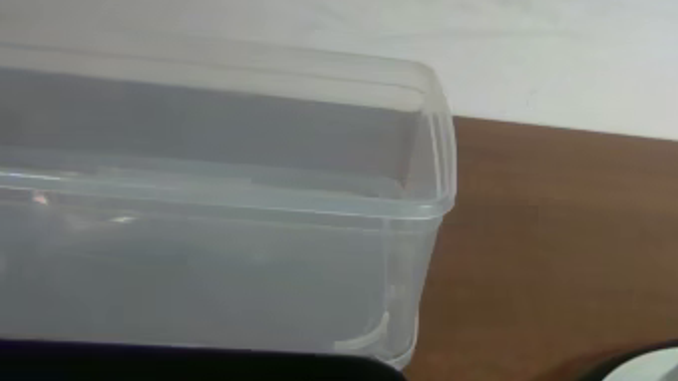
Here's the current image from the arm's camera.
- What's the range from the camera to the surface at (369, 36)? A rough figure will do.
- About 60 cm
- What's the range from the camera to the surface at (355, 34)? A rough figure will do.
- About 60 cm
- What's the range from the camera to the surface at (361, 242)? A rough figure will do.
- About 28 cm
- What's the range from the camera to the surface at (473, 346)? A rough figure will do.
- About 35 cm
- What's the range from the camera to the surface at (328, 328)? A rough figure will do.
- About 33 cm
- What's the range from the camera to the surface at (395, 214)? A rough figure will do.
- About 27 cm
